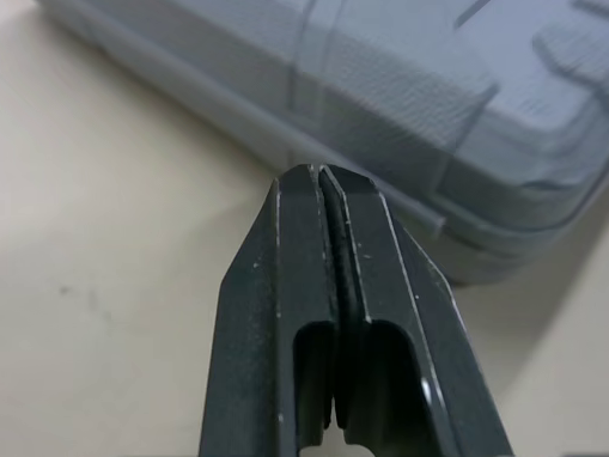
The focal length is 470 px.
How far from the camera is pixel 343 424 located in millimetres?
66

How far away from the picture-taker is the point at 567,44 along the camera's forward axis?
81mm

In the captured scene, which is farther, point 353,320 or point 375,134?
point 375,134

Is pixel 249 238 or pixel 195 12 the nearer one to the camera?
pixel 249 238

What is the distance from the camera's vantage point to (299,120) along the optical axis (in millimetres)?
99

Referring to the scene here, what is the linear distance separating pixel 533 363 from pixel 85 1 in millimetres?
148

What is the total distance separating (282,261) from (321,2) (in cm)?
5.4

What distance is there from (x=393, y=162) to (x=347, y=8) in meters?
0.030

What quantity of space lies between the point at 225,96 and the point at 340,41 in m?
0.038

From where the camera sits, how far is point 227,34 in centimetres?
9.9

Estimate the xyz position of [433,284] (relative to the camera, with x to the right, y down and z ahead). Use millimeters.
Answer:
(17, 7, 63)

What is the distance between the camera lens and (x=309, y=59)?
3.44 inches

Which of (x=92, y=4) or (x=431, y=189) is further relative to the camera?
(x=92, y=4)

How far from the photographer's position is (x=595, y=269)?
11.2 centimetres

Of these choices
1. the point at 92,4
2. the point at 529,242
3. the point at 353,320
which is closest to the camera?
the point at 353,320

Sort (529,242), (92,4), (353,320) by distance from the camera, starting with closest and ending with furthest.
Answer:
(353,320) < (529,242) < (92,4)

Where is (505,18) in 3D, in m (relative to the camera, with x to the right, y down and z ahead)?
(0.037, -0.039, 0.085)

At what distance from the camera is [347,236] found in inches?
2.62

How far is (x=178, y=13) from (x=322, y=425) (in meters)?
0.093

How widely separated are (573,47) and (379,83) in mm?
35

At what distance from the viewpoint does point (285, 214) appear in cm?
6.8

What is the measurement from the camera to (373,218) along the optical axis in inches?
2.69

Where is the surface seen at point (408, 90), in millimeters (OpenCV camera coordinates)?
(18, -24, 79)
